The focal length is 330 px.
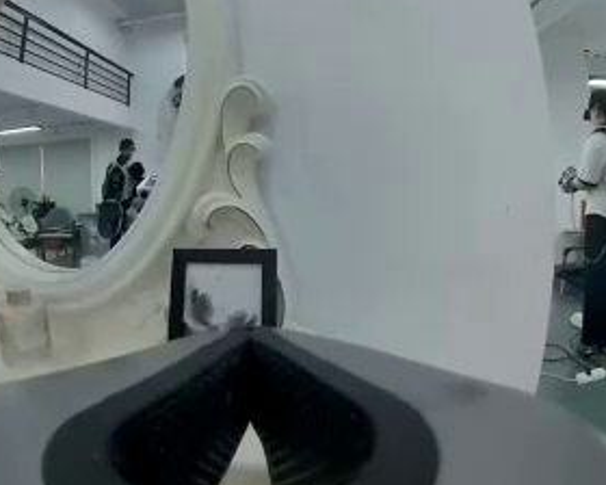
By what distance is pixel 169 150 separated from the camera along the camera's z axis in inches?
13.04

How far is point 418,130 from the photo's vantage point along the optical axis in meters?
0.362

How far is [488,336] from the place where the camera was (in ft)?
1.338

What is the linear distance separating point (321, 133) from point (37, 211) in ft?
1.384

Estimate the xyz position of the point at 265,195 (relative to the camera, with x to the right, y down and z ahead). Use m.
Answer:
(-0.042, -0.052, 0.364)

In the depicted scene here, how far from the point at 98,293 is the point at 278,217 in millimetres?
243

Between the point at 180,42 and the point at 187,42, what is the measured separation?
0.014 m

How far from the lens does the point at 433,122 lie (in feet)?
1.184

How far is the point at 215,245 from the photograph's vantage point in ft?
1.170

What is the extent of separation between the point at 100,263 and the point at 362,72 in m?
0.394

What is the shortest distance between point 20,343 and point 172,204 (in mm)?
256

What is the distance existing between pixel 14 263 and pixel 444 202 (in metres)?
0.596

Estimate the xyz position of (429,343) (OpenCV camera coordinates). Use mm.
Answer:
(157, 127, 406)

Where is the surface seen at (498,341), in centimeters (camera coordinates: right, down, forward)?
(25.5, 13.4, 41.0)

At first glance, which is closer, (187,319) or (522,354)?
(187,319)

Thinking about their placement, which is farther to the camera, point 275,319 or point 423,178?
point 423,178

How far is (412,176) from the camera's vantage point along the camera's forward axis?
1.216 ft

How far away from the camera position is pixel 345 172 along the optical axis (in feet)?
1.204

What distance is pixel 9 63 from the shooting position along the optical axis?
0.351m

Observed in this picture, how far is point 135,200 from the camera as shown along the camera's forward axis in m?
0.370

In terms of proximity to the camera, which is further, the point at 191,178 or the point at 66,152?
the point at 66,152
